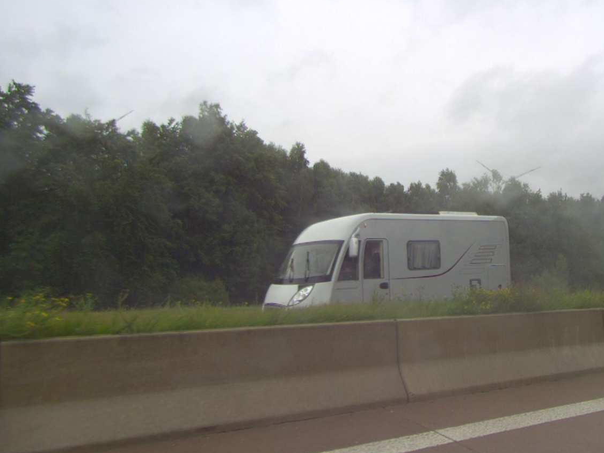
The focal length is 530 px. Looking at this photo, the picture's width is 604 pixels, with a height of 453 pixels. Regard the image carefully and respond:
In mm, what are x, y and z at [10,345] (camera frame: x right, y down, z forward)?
(-2122, 848, 4125)

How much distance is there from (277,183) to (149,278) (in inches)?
832

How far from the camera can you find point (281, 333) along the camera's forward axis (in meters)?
4.99

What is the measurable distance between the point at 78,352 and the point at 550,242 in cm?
1202

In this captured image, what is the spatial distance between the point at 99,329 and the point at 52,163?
4022cm

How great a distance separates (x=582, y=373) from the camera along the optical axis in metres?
6.22

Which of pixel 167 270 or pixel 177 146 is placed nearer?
pixel 167 270

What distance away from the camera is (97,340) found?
4.34 meters

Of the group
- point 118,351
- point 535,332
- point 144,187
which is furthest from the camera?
point 144,187

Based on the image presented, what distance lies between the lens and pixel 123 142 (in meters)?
45.1

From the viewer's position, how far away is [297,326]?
508 cm

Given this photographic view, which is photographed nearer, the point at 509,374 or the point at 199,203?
the point at 509,374

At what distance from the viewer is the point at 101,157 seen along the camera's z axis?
139 ft

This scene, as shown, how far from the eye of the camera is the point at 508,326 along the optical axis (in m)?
6.18

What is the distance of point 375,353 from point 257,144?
54.9 m

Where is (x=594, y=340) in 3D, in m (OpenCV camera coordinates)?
(4.01, 1.50, 6.80)

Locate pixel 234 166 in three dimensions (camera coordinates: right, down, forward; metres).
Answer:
(-6.41, -5.52, 52.87)

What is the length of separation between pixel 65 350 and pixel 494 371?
4.40 m

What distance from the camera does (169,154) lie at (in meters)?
53.5

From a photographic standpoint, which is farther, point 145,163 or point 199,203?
point 199,203

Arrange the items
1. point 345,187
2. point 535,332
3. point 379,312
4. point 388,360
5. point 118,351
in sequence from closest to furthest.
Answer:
point 118,351
point 388,360
point 379,312
point 535,332
point 345,187

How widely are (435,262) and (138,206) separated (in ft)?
112

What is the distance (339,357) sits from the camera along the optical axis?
5.17 meters
